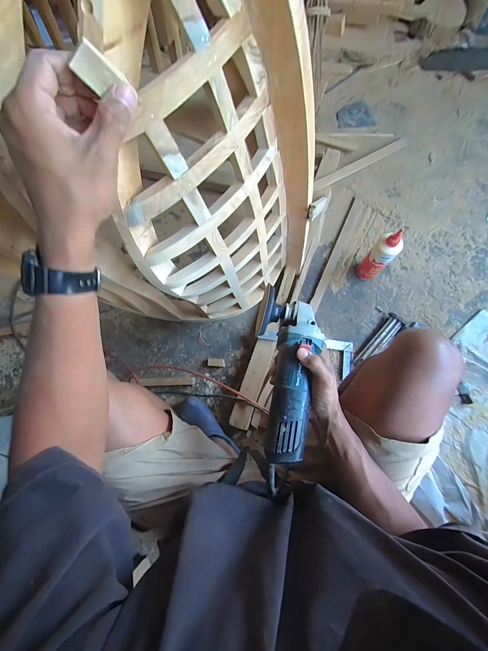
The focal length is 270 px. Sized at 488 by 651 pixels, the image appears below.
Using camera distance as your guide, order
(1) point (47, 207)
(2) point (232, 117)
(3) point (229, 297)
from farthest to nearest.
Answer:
1. (3) point (229, 297)
2. (2) point (232, 117)
3. (1) point (47, 207)

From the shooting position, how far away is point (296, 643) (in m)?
0.175

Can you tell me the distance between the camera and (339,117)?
1.009 m

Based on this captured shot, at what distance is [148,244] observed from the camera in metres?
0.382

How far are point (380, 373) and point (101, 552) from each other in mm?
393

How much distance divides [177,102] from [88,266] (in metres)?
0.191

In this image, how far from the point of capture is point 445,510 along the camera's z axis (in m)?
0.681

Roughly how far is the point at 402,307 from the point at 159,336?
30.49 inches

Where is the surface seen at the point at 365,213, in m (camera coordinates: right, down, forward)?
(0.412, -0.379, 0.903)

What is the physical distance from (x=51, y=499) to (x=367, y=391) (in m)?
0.403

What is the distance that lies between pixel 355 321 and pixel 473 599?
2.292 feet

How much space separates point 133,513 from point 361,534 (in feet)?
1.256

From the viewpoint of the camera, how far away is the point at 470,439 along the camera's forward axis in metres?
0.723

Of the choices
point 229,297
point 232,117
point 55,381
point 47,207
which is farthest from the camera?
point 229,297

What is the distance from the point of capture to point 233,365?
0.835 metres

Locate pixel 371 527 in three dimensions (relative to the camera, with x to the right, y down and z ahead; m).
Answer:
(0.133, 0.210, 0.278)

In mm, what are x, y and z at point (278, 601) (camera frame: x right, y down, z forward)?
(26, 210, 204)

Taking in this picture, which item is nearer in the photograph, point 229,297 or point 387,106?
point 229,297

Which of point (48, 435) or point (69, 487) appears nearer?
point (69, 487)

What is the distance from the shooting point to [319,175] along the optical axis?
935 mm

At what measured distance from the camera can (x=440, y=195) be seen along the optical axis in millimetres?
901

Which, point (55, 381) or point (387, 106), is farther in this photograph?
point (387, 106)

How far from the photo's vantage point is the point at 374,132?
982 millimetres
